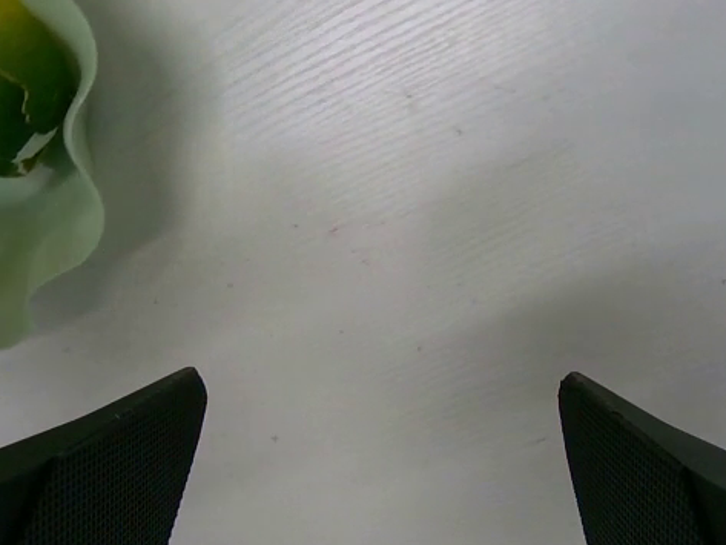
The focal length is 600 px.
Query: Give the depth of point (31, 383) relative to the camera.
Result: About 37.3 centimetres from the camera.
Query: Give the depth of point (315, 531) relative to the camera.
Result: About 34.4 centimetres from the camera.
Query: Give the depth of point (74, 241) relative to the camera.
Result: About 28.2 centimetres from the camera.
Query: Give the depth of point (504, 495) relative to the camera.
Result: About 30.7 centimetres from the camera.
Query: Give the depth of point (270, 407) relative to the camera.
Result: About 33.3 centimetres from the camera.
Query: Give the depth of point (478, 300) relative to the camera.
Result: About 29.0 centimetres from the camera.
